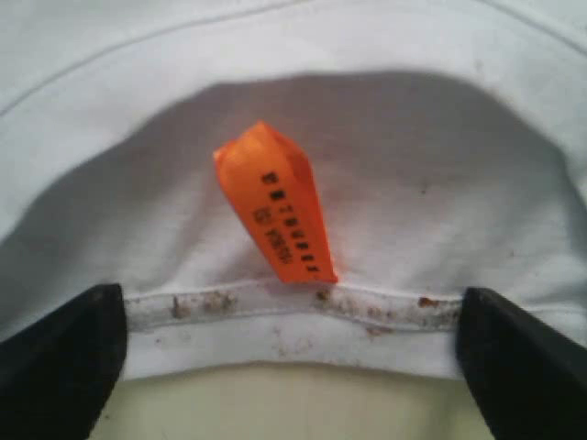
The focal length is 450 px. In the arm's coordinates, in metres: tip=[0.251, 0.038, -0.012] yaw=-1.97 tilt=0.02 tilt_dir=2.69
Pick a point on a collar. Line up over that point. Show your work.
Collar: at (293, 307)
Going straight down, the gripper lands at: (297, 319)
Error right in the picture: about -0.002 m
Error up in the picture: about 0.004 m
Picture right, in the arm's axes = (cos(yaw), sin(yaw)) = (cos(-1.97), sin(-1.97)) = (-0.389, -0.921)
Picture up, in the arm's axes = (-sin(yaw), cos(yaw)) = (0.921, -0.389)
Move = error right * picture right + error up * picture up = -0.002 * (-0.389, -0.921) + 0.004 * (0.921, -0.389) = (0.004, 0.000) m
Target = tip + move = (0.251, 0.038) + (0.004, 0.000) = (0.255, 0.038) m
Distance to move = sqrt(0.004^2 + 0.000^2) = 0.004 m
Lined up before the move (within 0.02 m)? 0.004 < 0.02, so yes
